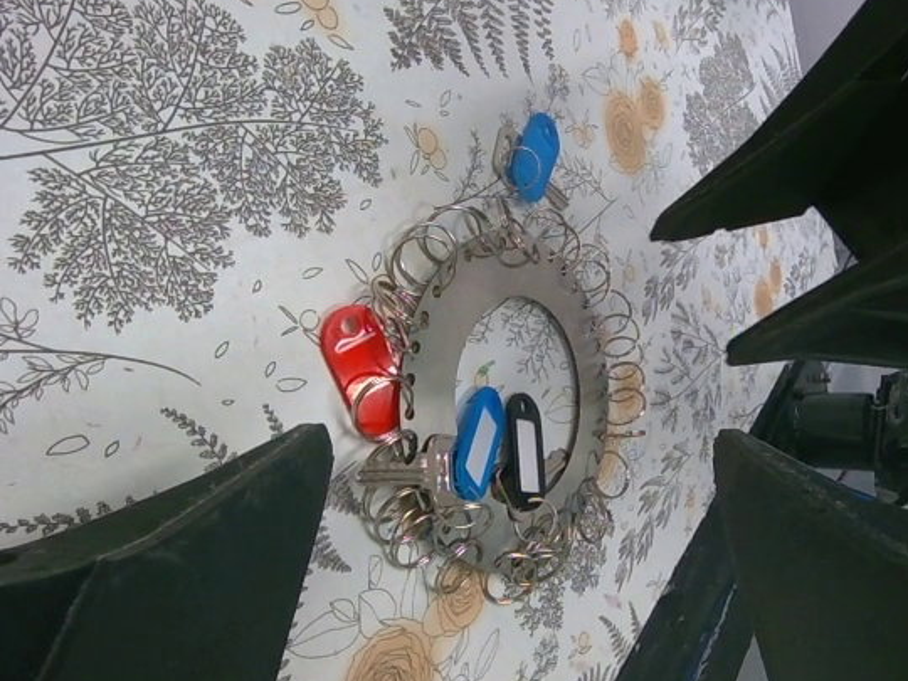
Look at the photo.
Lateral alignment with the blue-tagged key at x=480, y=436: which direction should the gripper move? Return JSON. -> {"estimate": "left"}
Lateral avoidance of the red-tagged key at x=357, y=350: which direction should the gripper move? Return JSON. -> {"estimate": "right"}
